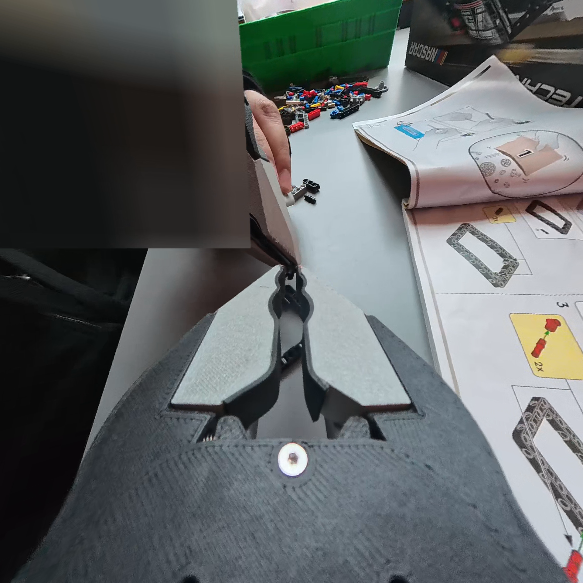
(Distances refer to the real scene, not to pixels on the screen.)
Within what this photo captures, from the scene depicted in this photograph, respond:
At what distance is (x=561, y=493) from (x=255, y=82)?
1.021ft

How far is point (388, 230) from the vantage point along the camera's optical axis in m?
0.235

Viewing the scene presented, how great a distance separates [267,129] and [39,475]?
1.137 feet

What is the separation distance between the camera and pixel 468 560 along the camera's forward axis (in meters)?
0.038

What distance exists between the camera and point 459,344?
0.162 m

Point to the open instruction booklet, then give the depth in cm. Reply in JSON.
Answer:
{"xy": [504, 315], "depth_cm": 16.8}

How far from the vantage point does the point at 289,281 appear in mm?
137

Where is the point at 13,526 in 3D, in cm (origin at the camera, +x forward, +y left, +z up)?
(21.1, 23.9, -20.2)

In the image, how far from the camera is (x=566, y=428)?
0.425ft

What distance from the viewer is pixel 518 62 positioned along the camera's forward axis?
291 mm

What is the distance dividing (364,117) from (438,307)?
1.117 feet

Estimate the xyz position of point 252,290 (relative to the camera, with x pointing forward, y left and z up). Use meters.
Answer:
(0.111, 0.017, 0.000)

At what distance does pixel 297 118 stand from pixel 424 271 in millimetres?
351

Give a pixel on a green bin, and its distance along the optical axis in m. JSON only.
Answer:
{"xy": [315, 47], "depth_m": 0.441}

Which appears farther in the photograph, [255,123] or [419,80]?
[419,80]

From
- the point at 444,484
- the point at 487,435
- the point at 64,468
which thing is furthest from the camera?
the point at 64,468

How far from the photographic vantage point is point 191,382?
0.228 feet

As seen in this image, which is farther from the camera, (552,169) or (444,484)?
(552,169)

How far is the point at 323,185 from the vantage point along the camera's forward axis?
0.295 m
